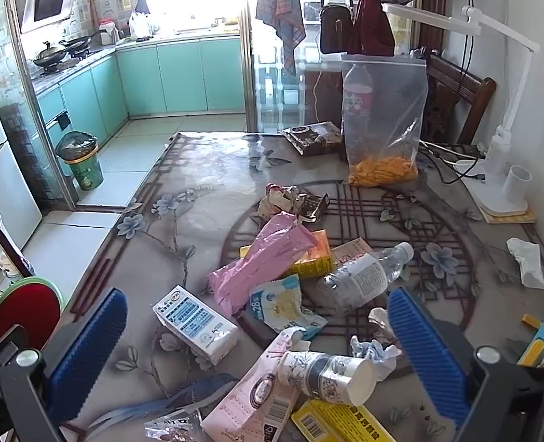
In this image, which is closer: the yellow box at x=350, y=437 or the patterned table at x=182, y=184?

The yellow box, it seems.

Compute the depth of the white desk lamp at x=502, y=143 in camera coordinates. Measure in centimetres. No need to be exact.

Roughly 58 cm.

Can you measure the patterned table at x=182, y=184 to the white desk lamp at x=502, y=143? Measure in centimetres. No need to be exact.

approx 74 cm

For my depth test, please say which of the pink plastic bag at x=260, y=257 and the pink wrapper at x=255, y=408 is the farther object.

The pink plastic bag is farther.

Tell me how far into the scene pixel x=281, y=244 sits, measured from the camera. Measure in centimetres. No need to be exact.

Its depth is about 44 cm.

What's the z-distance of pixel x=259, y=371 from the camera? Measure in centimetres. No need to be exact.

The depth is 33 cm.

